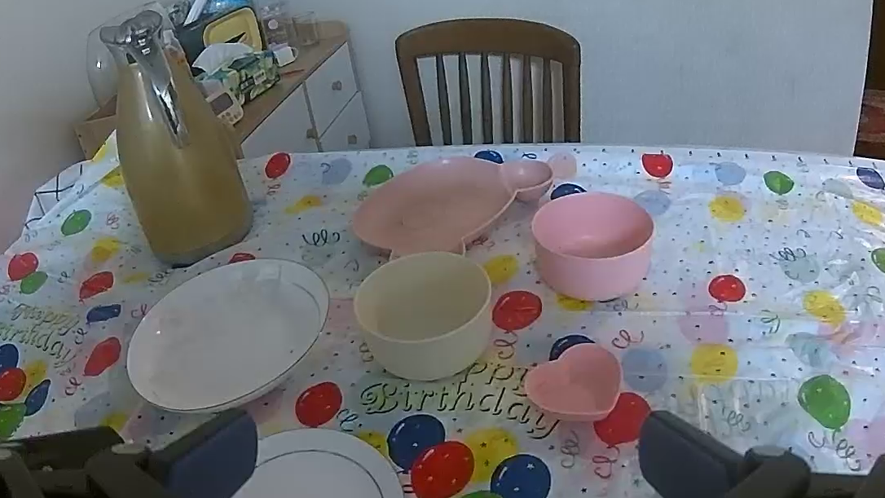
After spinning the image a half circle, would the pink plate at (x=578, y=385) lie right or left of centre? left
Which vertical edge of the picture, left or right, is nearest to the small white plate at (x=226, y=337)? left
